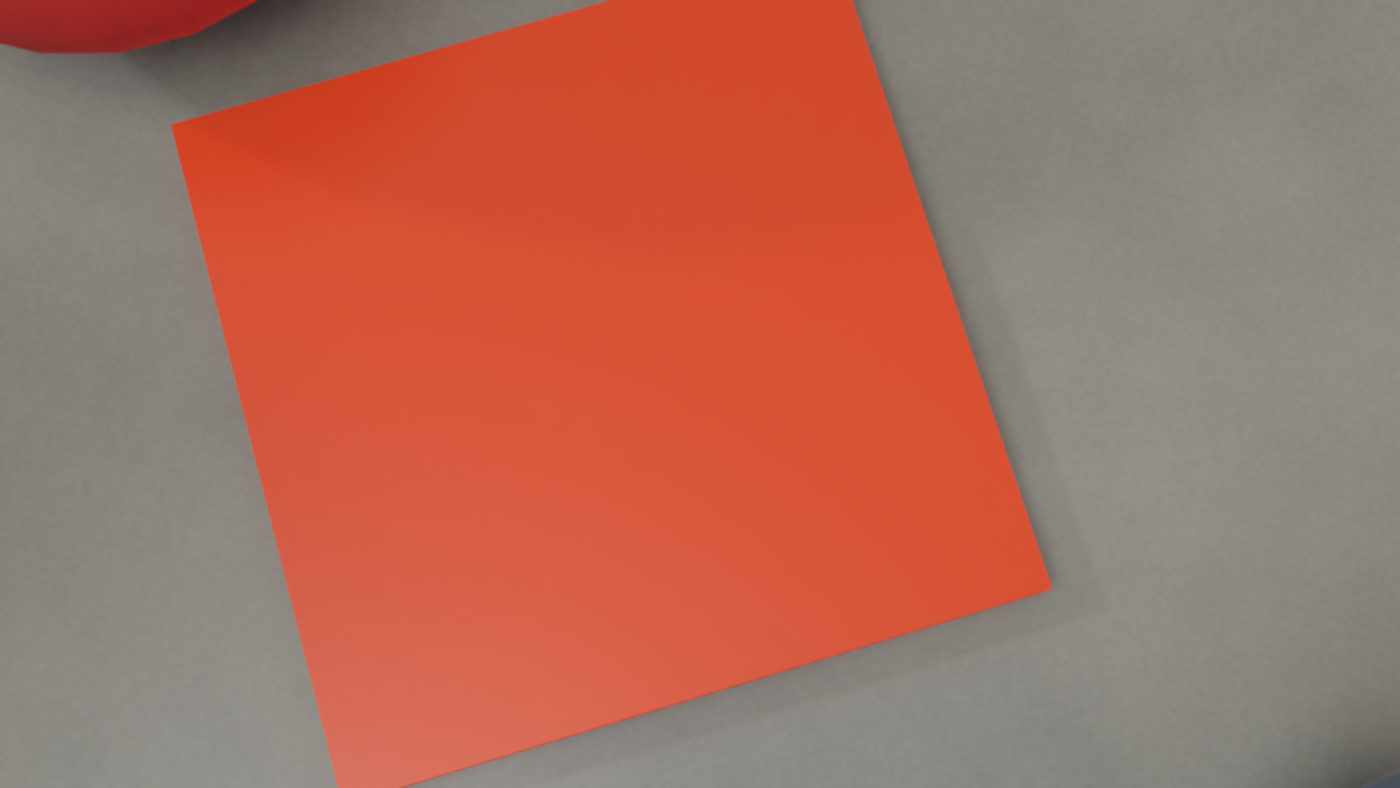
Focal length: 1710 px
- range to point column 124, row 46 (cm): 19.8
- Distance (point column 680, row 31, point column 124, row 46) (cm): 6.7
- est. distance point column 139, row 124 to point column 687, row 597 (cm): 9.3
